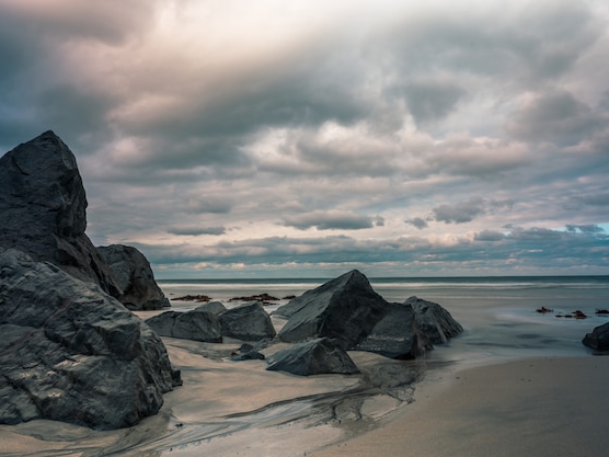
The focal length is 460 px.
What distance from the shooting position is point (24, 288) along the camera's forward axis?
567 centimetres

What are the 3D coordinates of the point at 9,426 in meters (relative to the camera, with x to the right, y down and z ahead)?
(-2.80, 1.88, 4.33)

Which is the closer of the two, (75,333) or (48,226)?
(75,333)

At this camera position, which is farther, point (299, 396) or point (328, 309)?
point (328, 309)

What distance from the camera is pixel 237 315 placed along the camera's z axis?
41.6 ft

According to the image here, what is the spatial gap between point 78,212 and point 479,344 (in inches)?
403

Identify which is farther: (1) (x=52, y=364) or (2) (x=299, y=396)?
(2) (x=299, y=396)

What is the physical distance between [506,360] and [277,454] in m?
6.94

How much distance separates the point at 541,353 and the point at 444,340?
2.36 meters

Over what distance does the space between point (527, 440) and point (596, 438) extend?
634mm

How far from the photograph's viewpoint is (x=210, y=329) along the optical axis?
1129 cm

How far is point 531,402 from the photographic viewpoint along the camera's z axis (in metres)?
5.52

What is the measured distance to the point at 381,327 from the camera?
33.4 ft

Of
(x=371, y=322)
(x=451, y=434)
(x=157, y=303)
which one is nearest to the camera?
(x=451, y=434)

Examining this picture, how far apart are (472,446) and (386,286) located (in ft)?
221

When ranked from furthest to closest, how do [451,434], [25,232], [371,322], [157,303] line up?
[157,303] → [371,322] → [25,232] → [451,434]

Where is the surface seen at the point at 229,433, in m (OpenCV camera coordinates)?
(-0.75, 2.05, 4.56)

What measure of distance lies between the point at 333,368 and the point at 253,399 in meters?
1.91

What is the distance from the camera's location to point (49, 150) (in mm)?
9154

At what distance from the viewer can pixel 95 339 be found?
512cm

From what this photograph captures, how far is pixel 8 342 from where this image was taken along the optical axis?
511 cm

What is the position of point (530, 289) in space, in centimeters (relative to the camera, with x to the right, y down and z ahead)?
(2416, 657, 4862)

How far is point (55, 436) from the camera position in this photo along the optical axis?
423 centimetres
